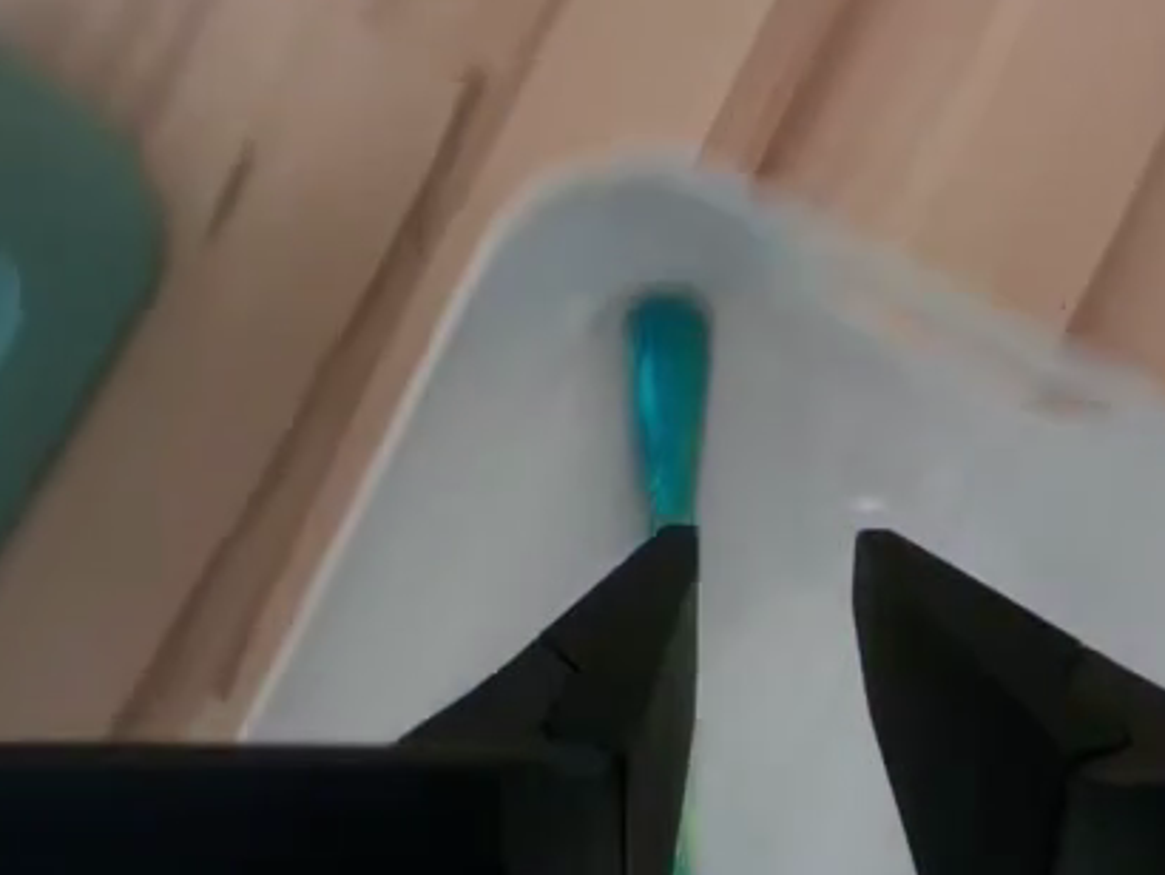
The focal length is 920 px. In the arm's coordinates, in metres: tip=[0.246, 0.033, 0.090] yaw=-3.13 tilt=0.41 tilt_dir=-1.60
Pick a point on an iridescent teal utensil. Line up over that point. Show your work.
Iridescent teal utensil: at (666, 430)
Where the gripper would land: (747, 529)
Gap right in the picture ≈ -0.018 m
Gap up in the picture ≈ 0.023 m
Picture right, in the arm's axes = (cos(yaw), sin(yaw)) = (cos(-3.13), sin(-3.13)) = (-1.000, -0.012)
Picture up, in the arm's axes = (-sin(yaw), cos(yaw)) = (0.012, -1.000)
Move = gap right × picture right + gap up × picture up = -0.018 × (-1.000, -0.012) + 0.023 × (0.012, -1.000) = (0.018, -0.023) m
Target = tip + move = (0.246, 0.033) + (0.018, -0.023) = (0.264, 0.010) m
Length of the move = √(0.018² + (-0.023)²) = 0.029 m
Lined up before moving (within 0.02 m)? 0.029 ≥ 0.02, so no
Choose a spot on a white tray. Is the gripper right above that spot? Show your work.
White tray: at (1126, 512)
Where the gripper would land: (747, 529)
Gap right in the picture ≈ 0.088 m
Gap up in the picture ≈ 0.004 m
Picture right, in the arm's axes = (cos(yaw), sin(yaw)) = (cos(-3.13), sin(-3.13)) = (-1.000, -0.012)
Picture up, in the arm's axes = (-sin(yaw), cos(yaw)) = (0.012, -1.000)
Move = gap right × picture right + gap up × picture up = 0.088 × (-1.000, -0.012) + 0.004 × (0.012, -1.000) = (-0.088, -0.005) m
Target = tip + move = (0.246, 0.033) + (-0.088, -0.005) = (0.158, 0.028) m
Length of the move = √((-0.088)² + (-0.005)²) = 0.088 m
Lined up (within 0.02 m)? 0.088 ≥ 0.02, so no
